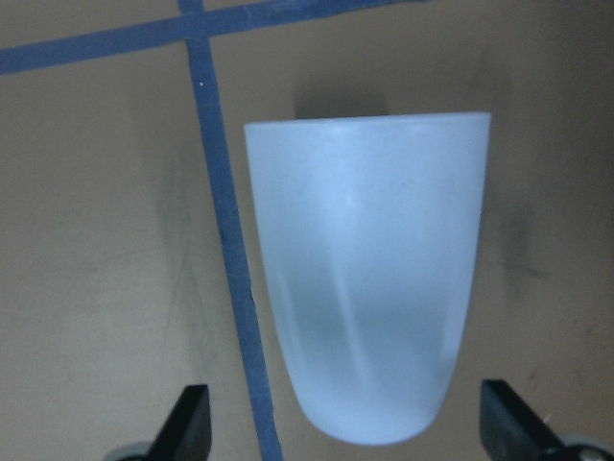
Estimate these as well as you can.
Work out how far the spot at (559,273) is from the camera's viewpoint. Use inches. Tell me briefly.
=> The distance from the camera to the spot at (559,273) is 7.9 in.
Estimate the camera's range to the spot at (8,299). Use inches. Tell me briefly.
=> The z-distance from the camera to the spot at (8,299) is 8.0 in.
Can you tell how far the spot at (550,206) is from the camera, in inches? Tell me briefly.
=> Looking through the camera, the spot at (550,206) is about 7.7 in away.
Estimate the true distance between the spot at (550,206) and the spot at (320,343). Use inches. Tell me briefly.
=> The distance separating the spot at (550,206) and the spot at (320,343) is roughly 4.7 in.
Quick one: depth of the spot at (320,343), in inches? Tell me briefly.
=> Looking through the camera, the spot at (320,343) is about 6.3 in away.
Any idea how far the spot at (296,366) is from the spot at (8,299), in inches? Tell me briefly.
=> The distance separating the spot at (296,366) and the spot at (8,299) is roughly 5.4 in.
